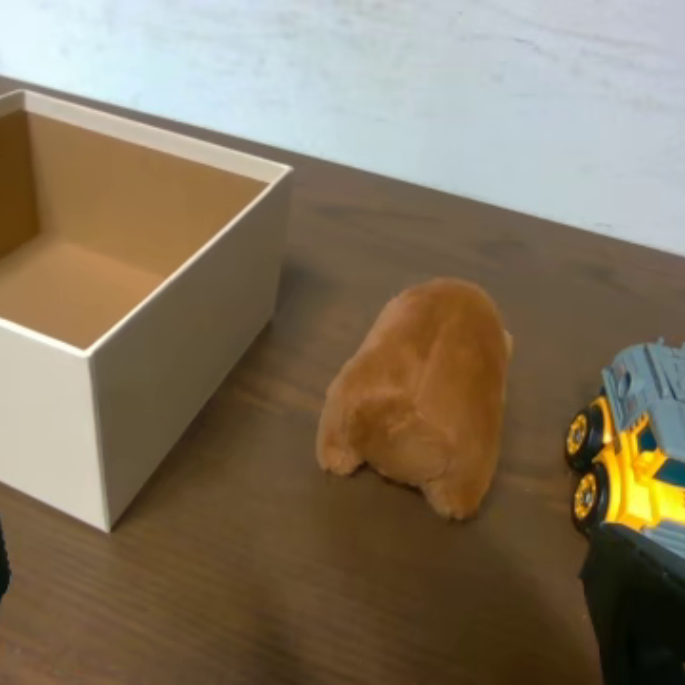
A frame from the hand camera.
Does a leftward nudge carry the truck toward the centre or away from the centre of the image?
toward the centre

Seen from the wrist camera, if the arm fetches the plush and brings it back to the gripper's starting point, is the trip back a move to the left?
yes

Suppose this photo were printed on window glass so it reads correctly from indoors. Seen from indoors, is the truck to the right or left of the plush?
right

